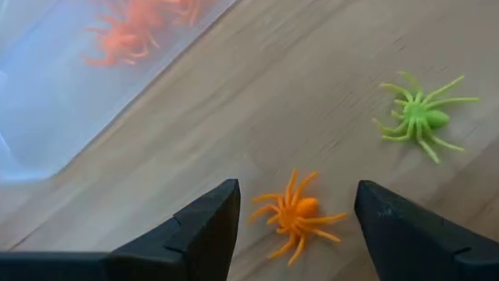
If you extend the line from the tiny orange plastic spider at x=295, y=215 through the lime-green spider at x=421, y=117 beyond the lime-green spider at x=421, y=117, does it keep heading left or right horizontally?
Right.
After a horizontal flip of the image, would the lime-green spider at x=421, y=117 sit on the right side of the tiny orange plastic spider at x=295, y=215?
No.
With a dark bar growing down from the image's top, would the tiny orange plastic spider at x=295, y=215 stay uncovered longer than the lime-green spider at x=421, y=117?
Yes.
